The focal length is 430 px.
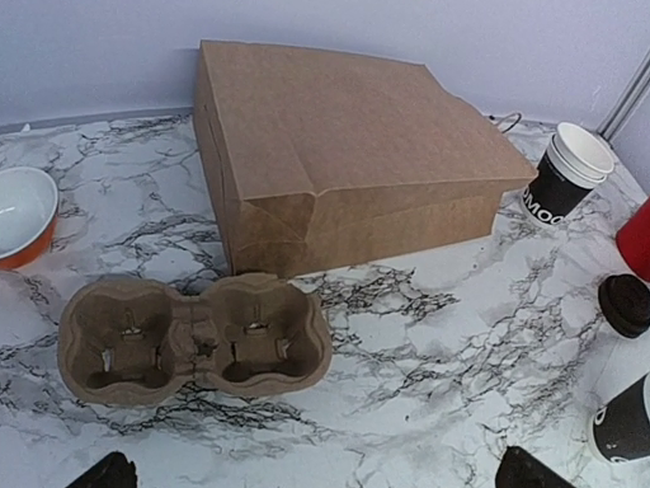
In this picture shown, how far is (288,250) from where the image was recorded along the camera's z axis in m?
0.372

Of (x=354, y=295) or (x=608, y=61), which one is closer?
(x=354, y=295)

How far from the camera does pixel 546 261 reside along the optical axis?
497mm

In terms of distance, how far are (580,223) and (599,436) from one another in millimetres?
335

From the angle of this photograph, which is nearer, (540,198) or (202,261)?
(202,261)

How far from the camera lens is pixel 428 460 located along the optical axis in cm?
32.3

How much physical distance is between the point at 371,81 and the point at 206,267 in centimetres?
26.9

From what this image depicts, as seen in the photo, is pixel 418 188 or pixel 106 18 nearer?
pixel 418 188

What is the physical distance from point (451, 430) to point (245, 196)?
0.863 ft

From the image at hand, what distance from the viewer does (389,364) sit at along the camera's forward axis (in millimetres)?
373

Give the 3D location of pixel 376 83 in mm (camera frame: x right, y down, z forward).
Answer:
(58, -179, 455)

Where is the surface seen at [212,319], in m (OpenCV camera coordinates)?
(-0.091, 0.061, 0.337)

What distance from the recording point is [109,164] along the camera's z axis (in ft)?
1.495

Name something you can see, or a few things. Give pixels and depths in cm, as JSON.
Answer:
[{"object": "orange bowl", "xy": [5, 212], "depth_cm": 35.5}, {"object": "two-well pulp carrier", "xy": [196, 338], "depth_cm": 31.0}, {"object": "brown paper bag", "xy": [342, 159], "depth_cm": 35.2}]

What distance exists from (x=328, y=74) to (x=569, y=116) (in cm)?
59.9

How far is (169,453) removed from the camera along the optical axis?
289 millimetres

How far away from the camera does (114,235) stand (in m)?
0.399

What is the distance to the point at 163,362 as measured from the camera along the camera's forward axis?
12.64 inches
